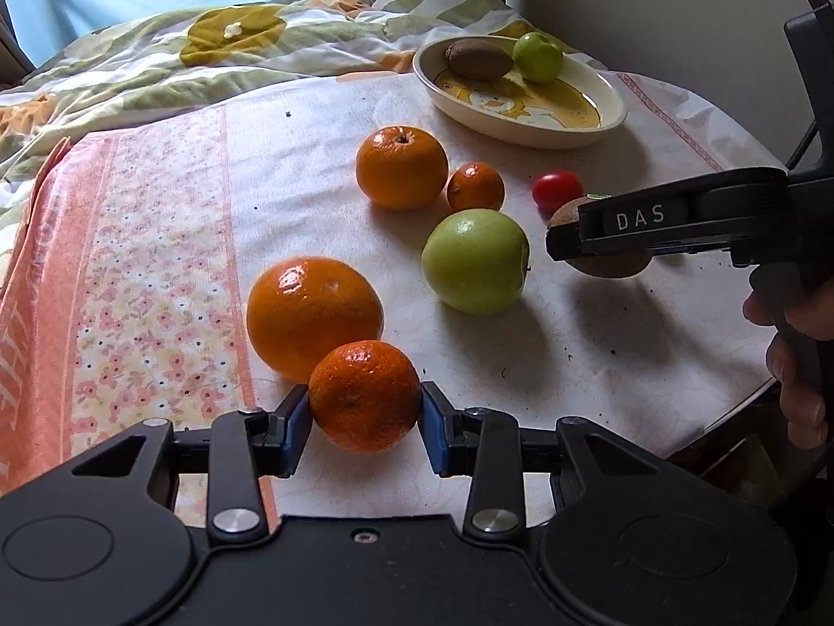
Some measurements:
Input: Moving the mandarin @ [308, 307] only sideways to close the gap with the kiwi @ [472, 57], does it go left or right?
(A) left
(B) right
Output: B
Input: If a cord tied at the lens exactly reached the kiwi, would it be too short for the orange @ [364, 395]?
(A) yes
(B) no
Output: B
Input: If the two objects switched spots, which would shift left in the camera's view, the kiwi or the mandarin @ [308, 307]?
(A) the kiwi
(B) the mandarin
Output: A
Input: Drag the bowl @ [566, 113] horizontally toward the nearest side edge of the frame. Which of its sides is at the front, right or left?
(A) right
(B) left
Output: A
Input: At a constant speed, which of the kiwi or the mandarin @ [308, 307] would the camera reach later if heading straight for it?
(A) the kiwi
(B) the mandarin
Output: A
